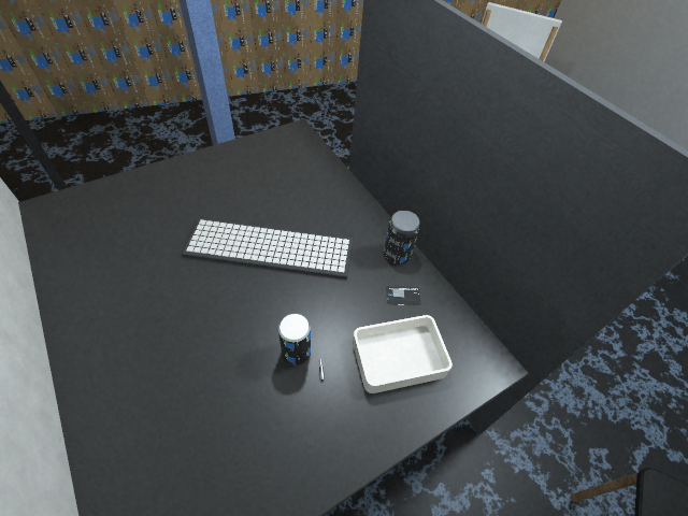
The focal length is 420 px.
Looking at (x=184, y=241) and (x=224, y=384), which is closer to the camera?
(x=224, y=384)

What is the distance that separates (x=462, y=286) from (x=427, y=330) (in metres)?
0.488

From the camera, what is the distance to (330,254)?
3.618 ft

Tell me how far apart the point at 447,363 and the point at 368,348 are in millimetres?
179

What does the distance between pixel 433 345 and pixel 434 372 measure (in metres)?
0.095

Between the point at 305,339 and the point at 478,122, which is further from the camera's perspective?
the point at 478,122

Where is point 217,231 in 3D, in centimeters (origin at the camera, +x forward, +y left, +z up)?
(112.8, 34.3, 7.1)

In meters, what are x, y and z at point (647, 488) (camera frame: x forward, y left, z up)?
(1.230, -0.898, -0.682)

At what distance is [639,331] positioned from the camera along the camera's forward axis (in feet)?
6.868

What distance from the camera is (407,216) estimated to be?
1.036 meters

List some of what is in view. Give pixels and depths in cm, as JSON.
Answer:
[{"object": "jar", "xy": [401, 237], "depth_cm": 102.3}, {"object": "keyboard", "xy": [270, 247], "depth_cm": 110.5}, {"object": "can", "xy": [295, 339], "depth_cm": 83.2}, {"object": "card", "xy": [403, 296], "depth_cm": 105.4}]

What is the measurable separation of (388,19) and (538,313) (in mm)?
958

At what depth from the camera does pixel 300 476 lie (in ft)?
2.598

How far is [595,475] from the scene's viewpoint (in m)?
1.671

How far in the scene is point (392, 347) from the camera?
3.159 feet

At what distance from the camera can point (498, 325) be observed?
134.1 centimetres

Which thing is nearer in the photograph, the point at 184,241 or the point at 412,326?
the point at 412,326

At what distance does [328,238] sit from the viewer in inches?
44.76
